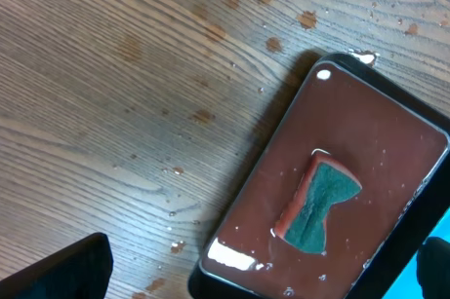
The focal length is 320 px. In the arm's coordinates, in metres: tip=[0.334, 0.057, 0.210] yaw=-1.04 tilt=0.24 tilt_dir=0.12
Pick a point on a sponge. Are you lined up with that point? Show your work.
Sponge: pixel (330, 186)
Where the gripper would land: (243, 121)
Offset right in the image ≈ 0.086 m
Offset up in the image ≈ -0.065 m
Image right, in the arm's axes = (cos(yaw), sin(yaw)) = (cos(-1.04), sin(-1.04)) = (0.506, -0.862)
Image up, in the arm's axes = (-sin(yaw), cos(yaw)) = (0.862, 0.506)
Move = offset right * image right + offset up * image up = 0.086 * (0.506, -0.862) + (-0.065) * (0.862, 0.506) = (-0.013, -0.107) m
Target = tip + move = (0.334, 0.057) + (-0.013, -0.107) = (0.321, -0.050) m
Length of the move = sqrt((-0.013)^2 + (-0.107)^2) = 0.108 m
Lined up (within 0.02 m)? 0.108 >= 0.02, so no
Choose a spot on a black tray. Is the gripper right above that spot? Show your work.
Black tray: pixel (213, 292)
Where the gripper would land: (243, 121)
Offset right in the image ≈ -0.033 m
Offset up in the image ≈ -0.177 m
Image right, in the arm's axes = (cos(yaw), sin(yaw)) = (cos(-1.04), sin(-1.04)) = (0.506, -0.862)
Image up, in the arm's axes = (-sin(yaw), cos(yaw)) = (0.862, 0.506)
Move = offset right * image right + offset up * image up = -0.033 * (0.506, -0.862) + (-0.177) * (0.862, 0.506) = (-0.169, -0.061) m
Target = tip + move = (0.334, 0.057) + (-0.169, -0.061) = (0.165, -0.004) m
Length of the move = sqrt((-0.169)^2 + (-0.061)^2) = 0.180 m
Lined up (within 0.02 m)? 0.180 >= 0.02, so no
